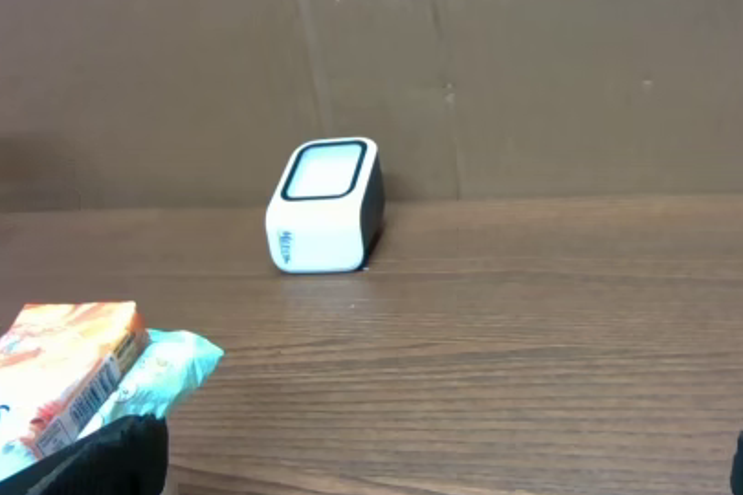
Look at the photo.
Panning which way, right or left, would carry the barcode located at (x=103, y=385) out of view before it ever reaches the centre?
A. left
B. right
B
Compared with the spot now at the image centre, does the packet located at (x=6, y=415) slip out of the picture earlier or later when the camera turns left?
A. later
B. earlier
A
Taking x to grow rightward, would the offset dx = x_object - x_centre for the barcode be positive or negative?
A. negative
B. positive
A
